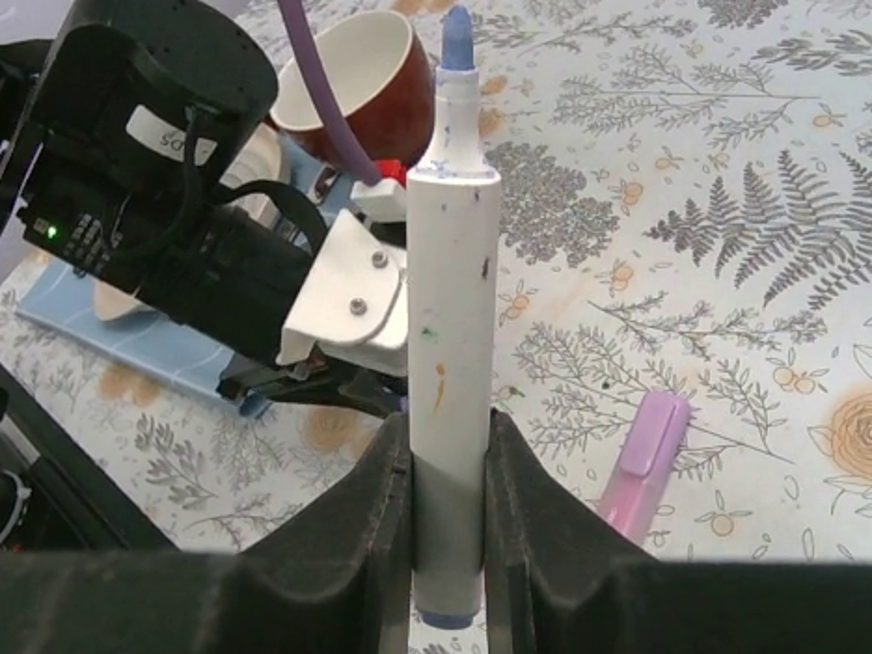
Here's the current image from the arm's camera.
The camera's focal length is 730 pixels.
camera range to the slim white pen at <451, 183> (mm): 95
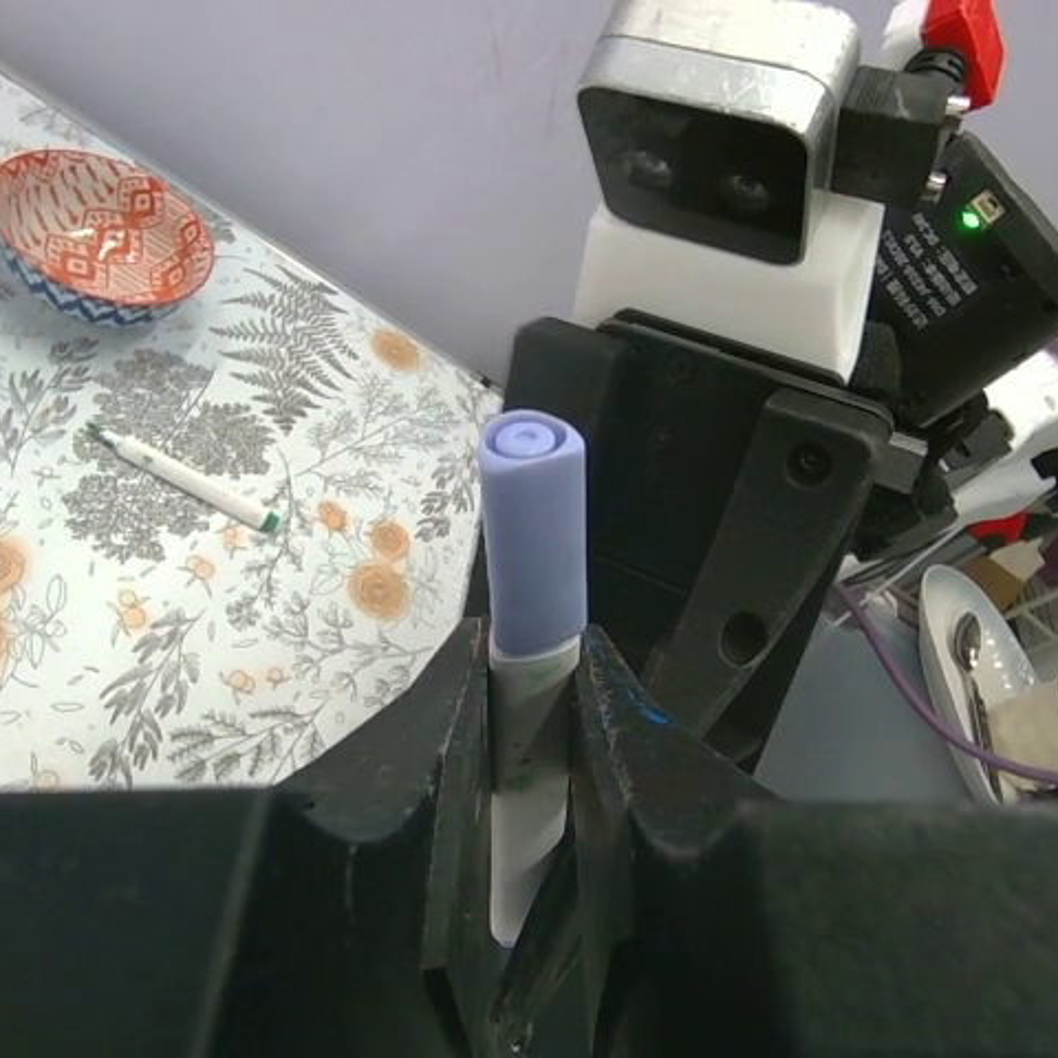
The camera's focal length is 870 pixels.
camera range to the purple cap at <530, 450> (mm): 100
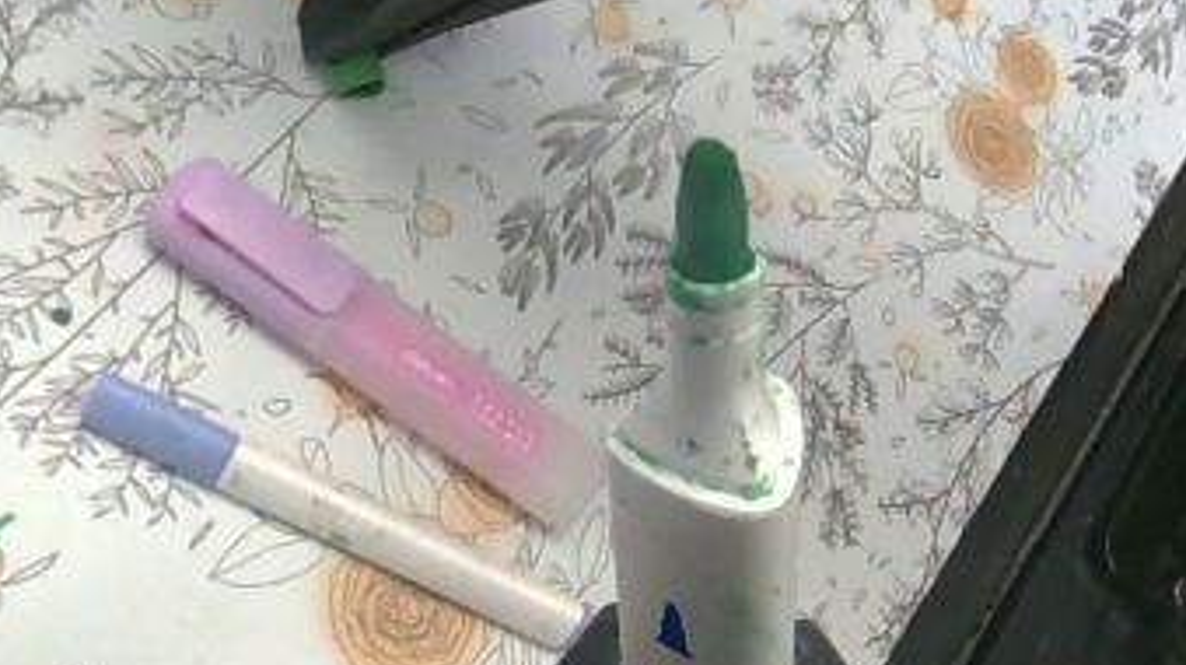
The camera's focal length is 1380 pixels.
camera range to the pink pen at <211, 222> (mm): 295
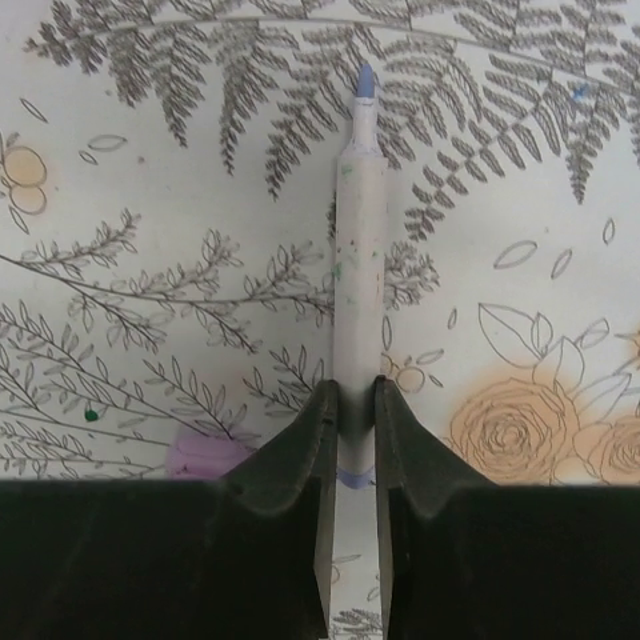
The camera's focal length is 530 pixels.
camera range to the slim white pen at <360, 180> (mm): 129
